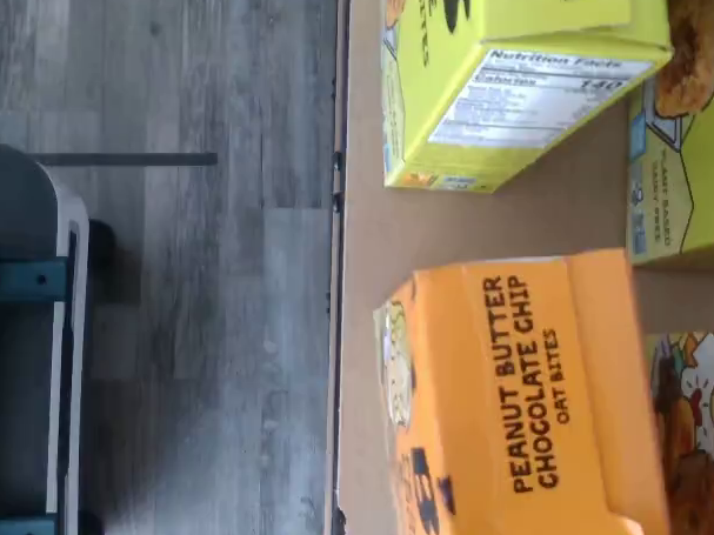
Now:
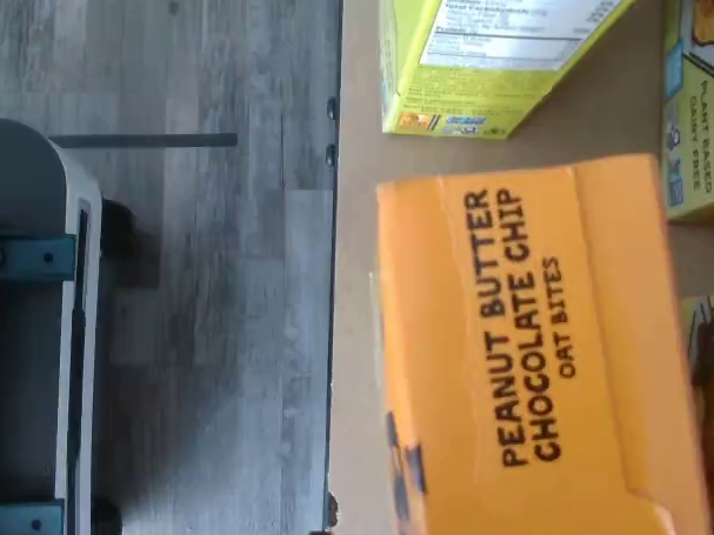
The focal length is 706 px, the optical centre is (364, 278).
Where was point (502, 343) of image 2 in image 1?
[513, 396]
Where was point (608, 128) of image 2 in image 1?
[581, 184]
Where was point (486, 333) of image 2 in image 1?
[500, 388]
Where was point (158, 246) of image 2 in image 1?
[138, 263]
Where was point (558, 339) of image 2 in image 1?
[555, 393]
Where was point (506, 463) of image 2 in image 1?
[516, 490]
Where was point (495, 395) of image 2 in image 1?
[508, 437]
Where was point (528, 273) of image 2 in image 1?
[533, 341]
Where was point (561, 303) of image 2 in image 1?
[558, 365]
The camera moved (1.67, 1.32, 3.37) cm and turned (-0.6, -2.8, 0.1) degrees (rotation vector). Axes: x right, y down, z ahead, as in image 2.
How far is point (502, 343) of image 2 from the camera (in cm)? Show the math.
In image 1: (513, 396)
Lens distortion: small
With the camera's turn undone = (513, 396) rotated by (0.6, 2.8, -0.1) degrees = (549, 389)
Parallax in x = 549 − 502 = 47 px
Pixels from centre = 549 − 364 = 185 px
Depth = (focal length × move right − pixels from centre × move ahead) ÷ parallax = (706 × 1.67 − 185 × 3.37) ÷ 47 = (1179.02 − 623.45) ÷ 47 = 555.57 ÷ 47 = 11.8 cm
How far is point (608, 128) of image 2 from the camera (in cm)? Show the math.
In image 1: (581, 184)
Lens distortion: small
With the camera's turn undone = (581, 184) rotated by (0.6, 2.8, -0.1) degrees = (620, 174)
Parallax in y = 174 − 128 = 46 px
Pixels from centre = 174 − 278 = -104 px
Depth = (focal length × move down − pixels from centre × move ahead) ÷ parallax = (706 × 1.32 − (-104) × 3.37) ÷ 46 = (931.92 − (-350.48)) ÷ 46 = 1282.4 ÷ 46 = 27.9 cm
